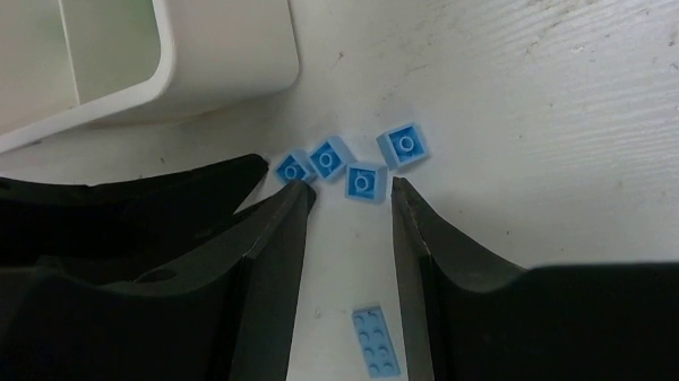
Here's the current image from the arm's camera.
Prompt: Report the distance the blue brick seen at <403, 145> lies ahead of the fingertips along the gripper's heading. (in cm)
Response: About 3.9 cm.

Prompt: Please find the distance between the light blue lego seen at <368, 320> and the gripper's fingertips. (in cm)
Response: About 9.5 cm.

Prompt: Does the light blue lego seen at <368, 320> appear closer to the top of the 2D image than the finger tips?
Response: No.

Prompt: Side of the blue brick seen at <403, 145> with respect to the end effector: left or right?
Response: Right.

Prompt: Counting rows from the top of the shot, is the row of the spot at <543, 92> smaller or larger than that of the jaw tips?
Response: Smaller.

